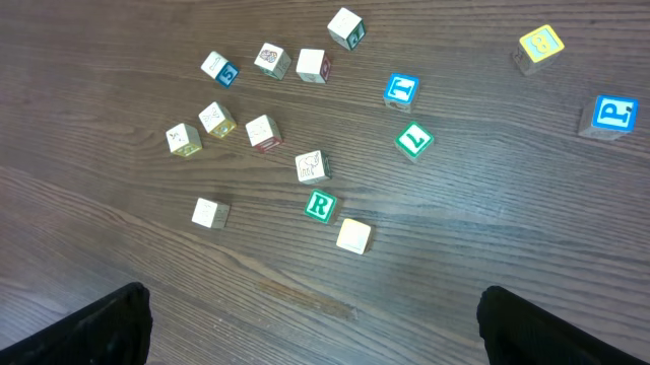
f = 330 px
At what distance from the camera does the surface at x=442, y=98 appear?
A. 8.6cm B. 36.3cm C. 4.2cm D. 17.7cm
B.
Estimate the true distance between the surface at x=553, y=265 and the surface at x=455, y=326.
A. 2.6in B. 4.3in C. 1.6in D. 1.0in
B.
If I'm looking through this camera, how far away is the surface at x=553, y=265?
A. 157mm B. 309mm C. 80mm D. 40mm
B.
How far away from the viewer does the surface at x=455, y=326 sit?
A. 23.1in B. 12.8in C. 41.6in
B.
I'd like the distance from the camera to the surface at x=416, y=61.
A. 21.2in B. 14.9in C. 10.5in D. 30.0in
B.
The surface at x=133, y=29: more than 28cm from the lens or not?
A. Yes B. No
A.
